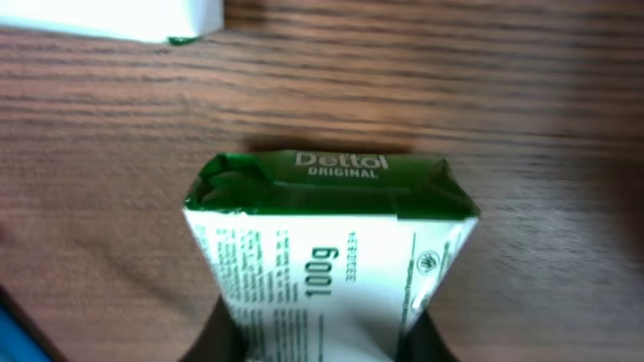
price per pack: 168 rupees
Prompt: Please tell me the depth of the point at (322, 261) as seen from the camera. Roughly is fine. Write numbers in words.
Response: Six centimetres

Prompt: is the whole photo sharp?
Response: no, the middle is fairly readable but the bottom and the edges look blurry.

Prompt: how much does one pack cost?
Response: 168 rupees

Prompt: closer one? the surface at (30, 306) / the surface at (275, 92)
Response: The surface at (275, 92)

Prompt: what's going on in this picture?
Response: a green and white dettol package is held up over a brown wood-grain surface, with parts of a white object and a blue object at the left.

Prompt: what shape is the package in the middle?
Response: boxy, with flat sides

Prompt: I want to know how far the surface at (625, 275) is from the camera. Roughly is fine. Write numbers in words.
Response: Eleven centimetres

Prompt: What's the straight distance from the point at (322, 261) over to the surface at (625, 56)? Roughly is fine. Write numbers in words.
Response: Eight centimetres

